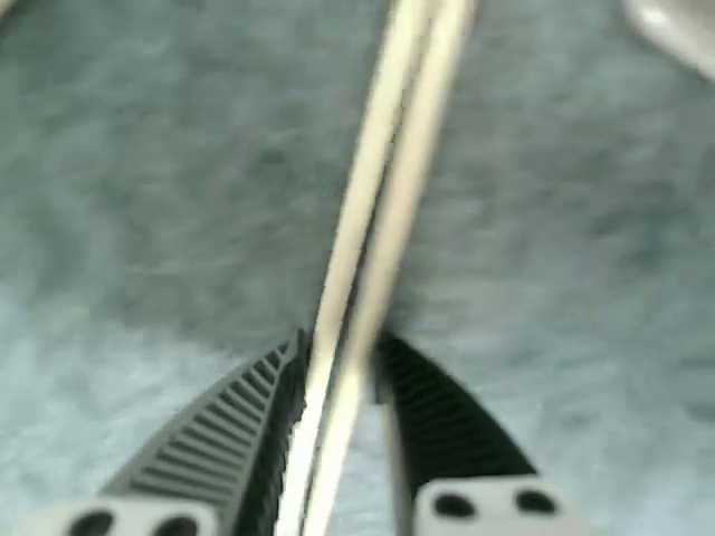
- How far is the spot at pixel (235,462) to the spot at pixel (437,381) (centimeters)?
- Approximately 4.4 centimeters
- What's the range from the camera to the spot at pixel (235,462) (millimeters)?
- Approximately 86 millimeters
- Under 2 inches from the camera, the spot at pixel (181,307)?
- No
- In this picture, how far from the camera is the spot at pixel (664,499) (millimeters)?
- Approximately 176 millimeters
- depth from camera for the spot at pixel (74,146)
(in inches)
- Approximately 4.3 inches
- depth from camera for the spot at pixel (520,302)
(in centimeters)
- Approximately 13.0 centimeters
